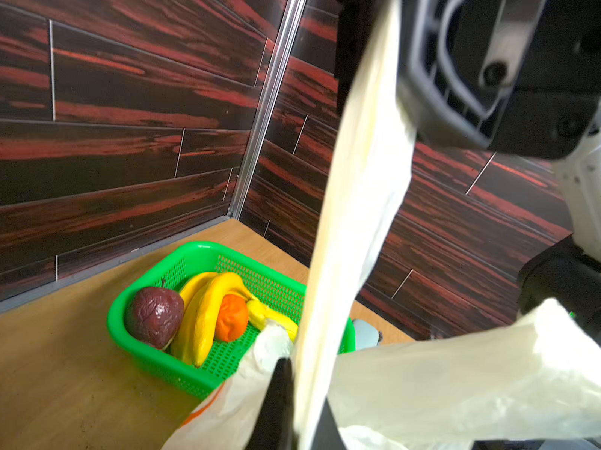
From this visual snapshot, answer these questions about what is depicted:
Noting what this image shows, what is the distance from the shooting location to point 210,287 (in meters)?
0.41

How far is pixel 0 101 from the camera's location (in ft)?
0.92

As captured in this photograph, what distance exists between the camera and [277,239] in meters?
0.86

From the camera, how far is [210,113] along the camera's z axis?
1.888 ft

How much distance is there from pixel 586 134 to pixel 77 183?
0.55m

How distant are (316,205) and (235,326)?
430 mm

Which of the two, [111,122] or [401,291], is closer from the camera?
[111,122]

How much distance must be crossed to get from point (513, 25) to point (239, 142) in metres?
0.72

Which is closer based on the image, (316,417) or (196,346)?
(316,417)

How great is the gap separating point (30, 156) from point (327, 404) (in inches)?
18.35

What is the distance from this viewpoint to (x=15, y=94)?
0.29 metres

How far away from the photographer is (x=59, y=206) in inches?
15.21

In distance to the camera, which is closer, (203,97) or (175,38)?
(175,38)

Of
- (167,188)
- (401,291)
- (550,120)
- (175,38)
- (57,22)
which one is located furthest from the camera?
(401,291)

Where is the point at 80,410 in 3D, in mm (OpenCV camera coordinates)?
(-281, 222, 310)

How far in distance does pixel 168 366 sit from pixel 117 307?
4.24 inches

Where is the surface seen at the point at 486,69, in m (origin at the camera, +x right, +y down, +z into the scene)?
(0.065, -0.051, 0.092)

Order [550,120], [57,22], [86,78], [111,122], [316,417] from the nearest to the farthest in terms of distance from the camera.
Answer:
[316,417] → [550,120] → [57,22] → [86,78] → [111,122]

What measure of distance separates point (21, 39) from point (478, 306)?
94.7 cm

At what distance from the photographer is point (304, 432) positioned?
0.214 feet

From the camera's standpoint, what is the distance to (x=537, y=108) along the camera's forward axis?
93mm

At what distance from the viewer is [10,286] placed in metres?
0.38

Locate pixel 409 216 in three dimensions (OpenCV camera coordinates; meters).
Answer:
(0.287, -0.021, 0.674)
